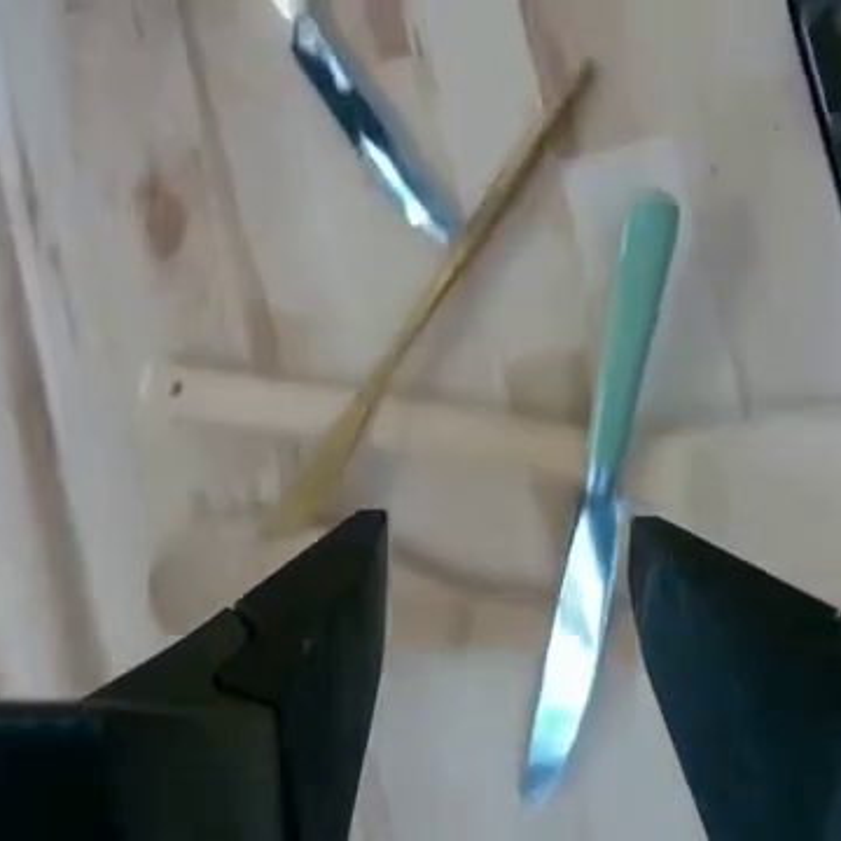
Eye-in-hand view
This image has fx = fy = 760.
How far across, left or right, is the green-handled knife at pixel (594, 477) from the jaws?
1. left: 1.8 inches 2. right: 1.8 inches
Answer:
2. right: 1.8 inches
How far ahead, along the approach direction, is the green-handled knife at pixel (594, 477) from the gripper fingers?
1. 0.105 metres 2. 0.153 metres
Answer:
2. 0.153 metres
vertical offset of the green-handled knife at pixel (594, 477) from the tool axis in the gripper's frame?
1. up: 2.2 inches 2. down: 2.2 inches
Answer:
2. down: 2.2 inches
